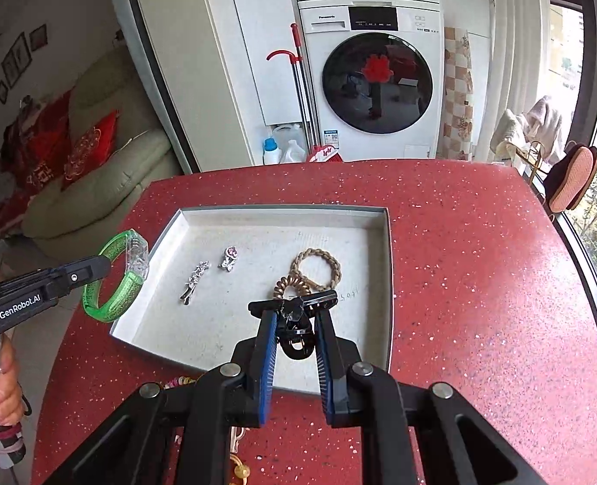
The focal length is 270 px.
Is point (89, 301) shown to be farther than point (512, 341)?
No

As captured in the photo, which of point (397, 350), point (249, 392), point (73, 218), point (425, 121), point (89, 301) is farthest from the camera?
point (425, 121)

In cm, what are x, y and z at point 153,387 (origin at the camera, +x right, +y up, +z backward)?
(-4.2, -4.2, -6.1)

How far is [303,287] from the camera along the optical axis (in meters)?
0.267

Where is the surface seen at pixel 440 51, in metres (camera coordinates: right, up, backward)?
(0.610, 0.826, -0.800)

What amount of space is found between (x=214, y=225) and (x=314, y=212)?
150mm

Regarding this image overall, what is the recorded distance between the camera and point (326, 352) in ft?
0.270

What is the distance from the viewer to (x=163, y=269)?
0.330 meters

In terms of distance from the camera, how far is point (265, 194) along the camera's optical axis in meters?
0.410

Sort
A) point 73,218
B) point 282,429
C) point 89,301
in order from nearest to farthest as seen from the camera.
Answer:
point 89,301 → point 282,429 → point 73,218

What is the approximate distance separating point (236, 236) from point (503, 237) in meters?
0.365

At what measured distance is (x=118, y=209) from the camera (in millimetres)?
850

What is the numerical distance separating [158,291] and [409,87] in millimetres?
1197

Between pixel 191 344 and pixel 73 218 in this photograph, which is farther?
pixel 73 218

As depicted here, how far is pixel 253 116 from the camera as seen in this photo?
1077mm

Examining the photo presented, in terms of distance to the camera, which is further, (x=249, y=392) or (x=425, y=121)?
(x=425, y=121)

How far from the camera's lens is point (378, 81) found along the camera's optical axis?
964 mm

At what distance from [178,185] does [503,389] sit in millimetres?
598

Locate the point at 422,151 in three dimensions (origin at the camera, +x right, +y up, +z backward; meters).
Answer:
(0.632, 0.472, -1.201)

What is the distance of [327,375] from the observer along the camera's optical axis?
0.072 metres

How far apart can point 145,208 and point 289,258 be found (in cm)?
33.5

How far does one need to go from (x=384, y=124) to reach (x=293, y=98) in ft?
1.458

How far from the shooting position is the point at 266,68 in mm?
1017
